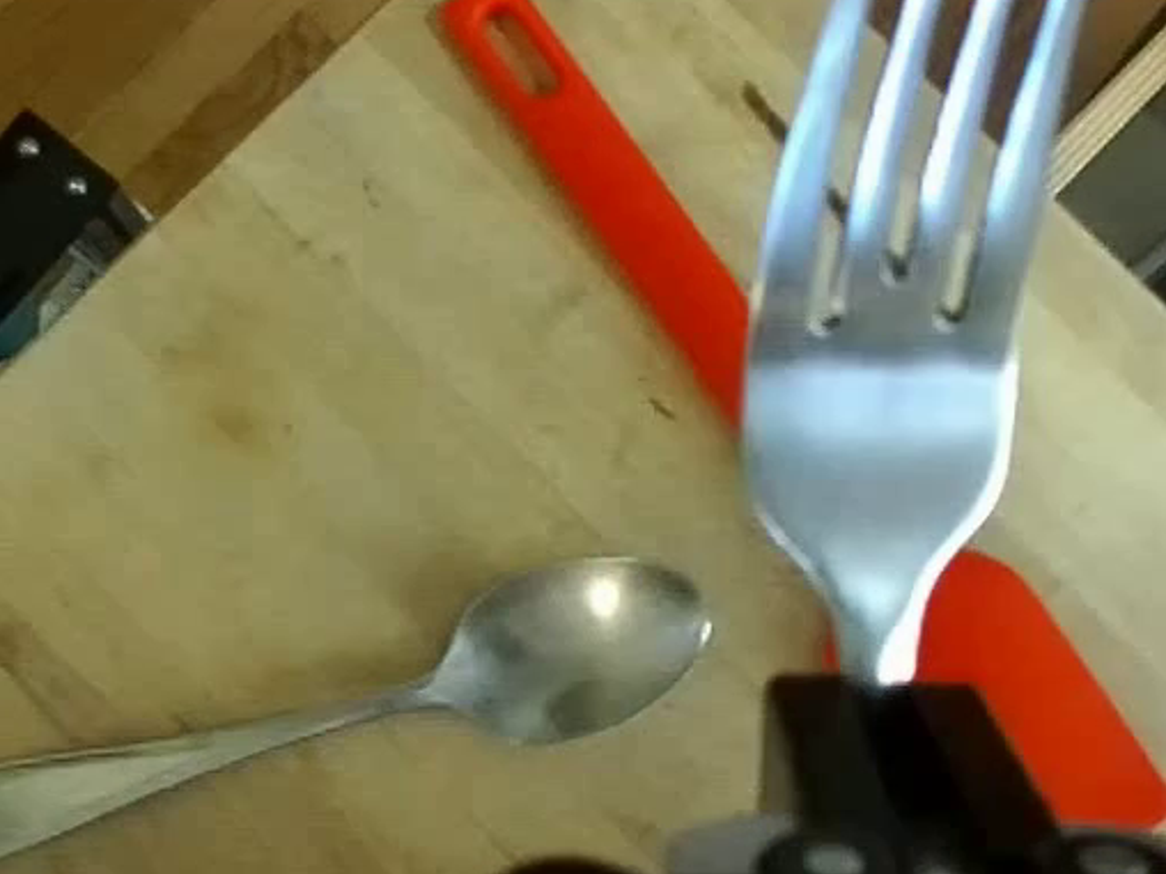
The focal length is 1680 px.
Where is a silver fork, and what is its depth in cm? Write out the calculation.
Position in the image: (877, 398)
Opposite edges: (763, 243), (1023, 288)
Apparent size = sqrt((1023 - 763)**2 + (288 - 243)**2) = 264 px
Real size ~ 2.7 cm
Depth = focal length * real size / apparent size = 1680 * 2.7 / 264 = 17.2 cm
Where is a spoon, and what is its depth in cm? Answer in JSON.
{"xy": [581, 638], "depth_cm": 38.7}
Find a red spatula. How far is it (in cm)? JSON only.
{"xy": [999, 645], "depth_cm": 39.9}
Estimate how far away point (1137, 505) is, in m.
0.409
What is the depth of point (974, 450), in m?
0.173
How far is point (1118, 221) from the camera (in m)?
0.586
